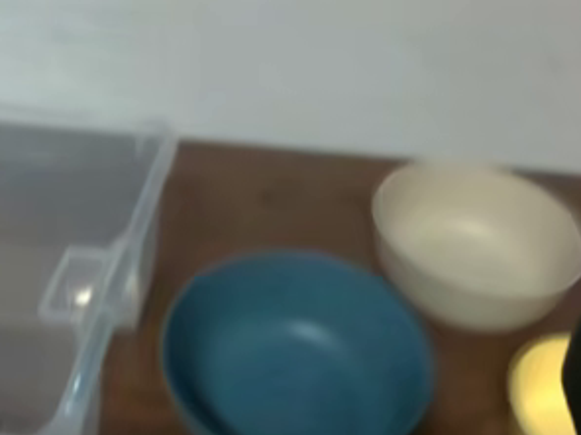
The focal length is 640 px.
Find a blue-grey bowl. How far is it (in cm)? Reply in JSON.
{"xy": [293, 339], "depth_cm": 47.0}
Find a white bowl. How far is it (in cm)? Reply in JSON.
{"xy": [485, 251], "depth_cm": 57.1}
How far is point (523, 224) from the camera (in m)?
0.556
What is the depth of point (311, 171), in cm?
66.9
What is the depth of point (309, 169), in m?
0.672
